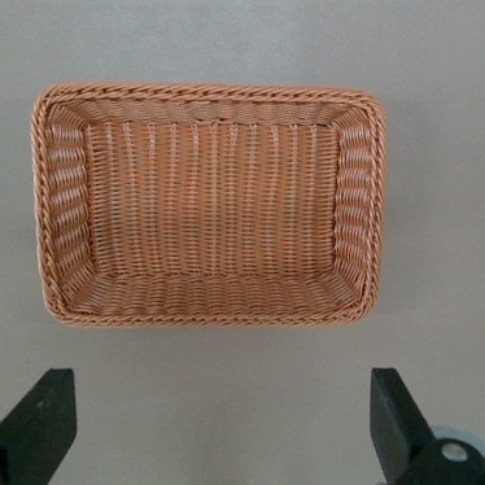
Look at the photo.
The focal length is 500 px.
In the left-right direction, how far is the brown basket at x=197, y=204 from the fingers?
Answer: 5.4 centimeters left to line up with the brown basket at x=197, y=204.
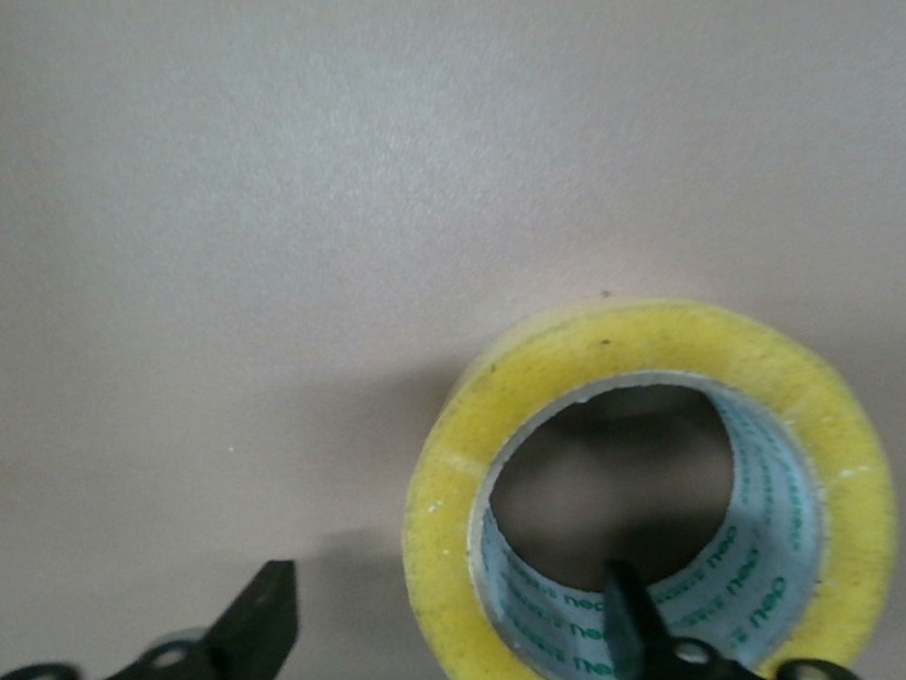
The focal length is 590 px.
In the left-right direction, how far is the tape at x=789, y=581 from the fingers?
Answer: 8.3 centimeters right to line up with the tape at x=789, y=581.
